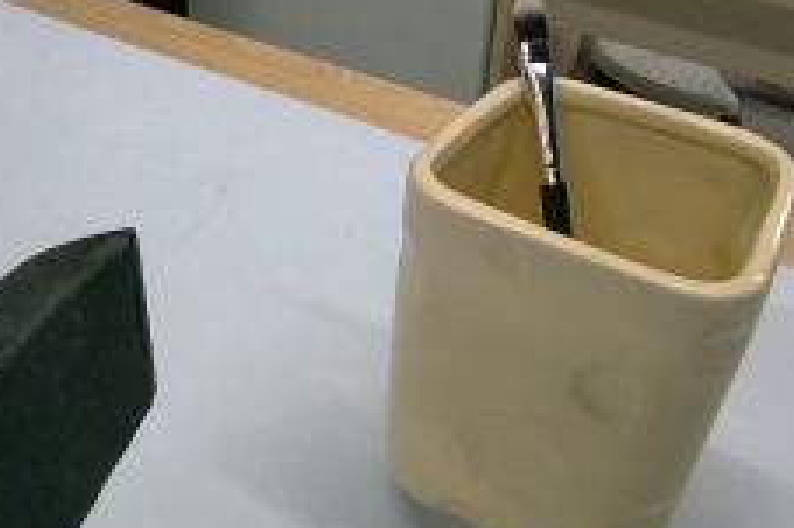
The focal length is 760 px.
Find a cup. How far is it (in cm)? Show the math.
Pixel: (568, 337)
Endpoints: (398, 268), (730, 379)
Size in the image = √((730 - 398)² + (379 - 268)²) = 350 px
Actual size ≈ 7.7 cm
Distance = focal length × actual size / size in the image = 760 × 7.7 / 350 = 16.7 cm
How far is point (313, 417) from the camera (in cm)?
24.7
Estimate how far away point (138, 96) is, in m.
0.43
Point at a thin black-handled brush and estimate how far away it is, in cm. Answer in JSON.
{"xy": [533, 36], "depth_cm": 21.1}
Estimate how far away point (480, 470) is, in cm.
19.4
